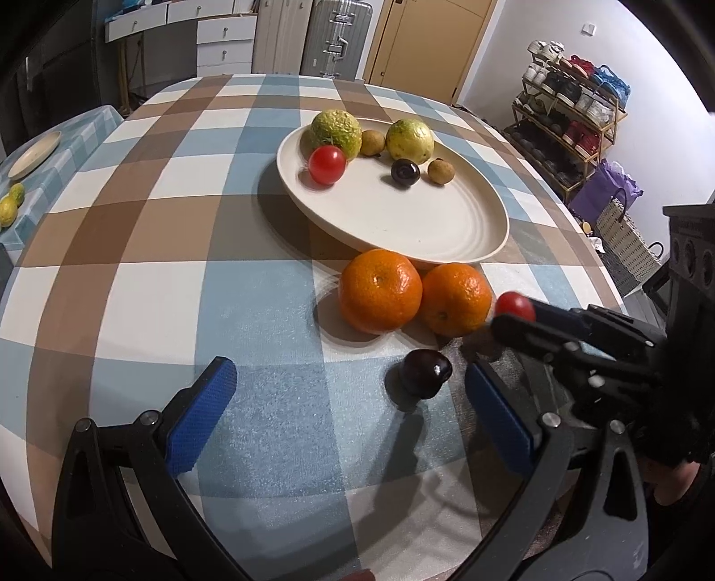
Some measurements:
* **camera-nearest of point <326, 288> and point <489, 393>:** point <489, 393>
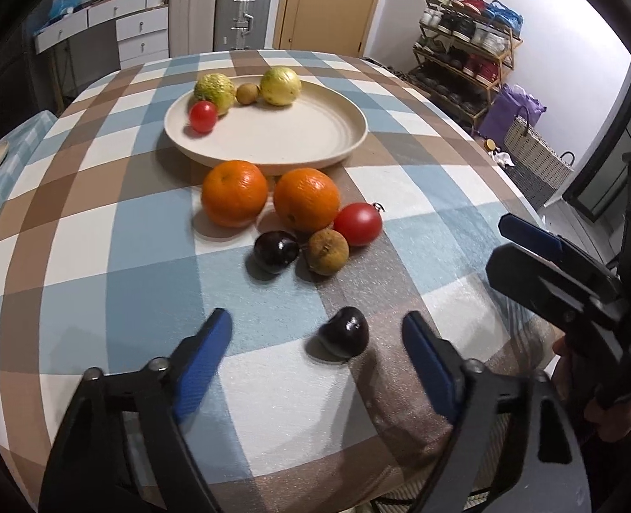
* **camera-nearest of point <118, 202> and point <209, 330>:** point <209, 330>
